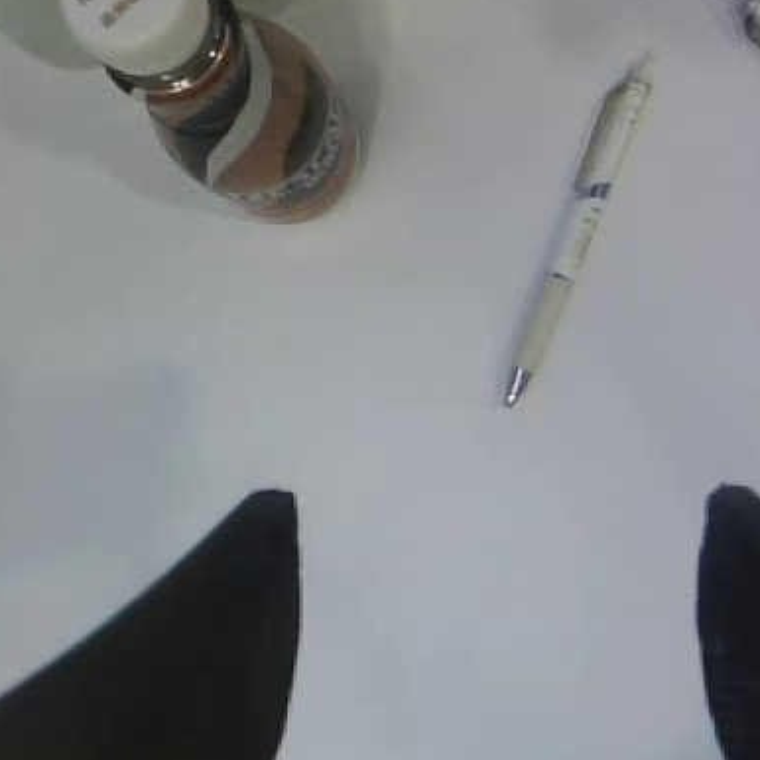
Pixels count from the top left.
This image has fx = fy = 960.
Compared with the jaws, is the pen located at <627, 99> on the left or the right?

right

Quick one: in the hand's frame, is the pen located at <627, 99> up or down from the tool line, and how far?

up by 1.2 cm

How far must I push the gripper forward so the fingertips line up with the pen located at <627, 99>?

27.9 cm

